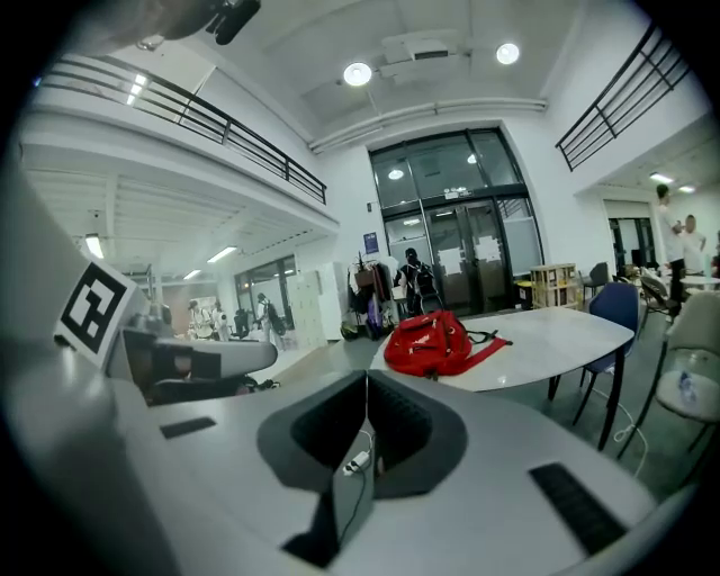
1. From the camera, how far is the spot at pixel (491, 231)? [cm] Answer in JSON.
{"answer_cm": 309.4}
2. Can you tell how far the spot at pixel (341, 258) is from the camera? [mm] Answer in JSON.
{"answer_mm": 3833}
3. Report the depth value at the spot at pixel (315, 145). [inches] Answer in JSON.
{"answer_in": 134.9}
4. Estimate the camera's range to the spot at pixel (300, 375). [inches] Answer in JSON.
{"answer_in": 91.4}
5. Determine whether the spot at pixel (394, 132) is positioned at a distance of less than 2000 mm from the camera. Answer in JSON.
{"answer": false}
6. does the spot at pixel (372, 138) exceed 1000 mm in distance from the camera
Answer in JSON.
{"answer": true}
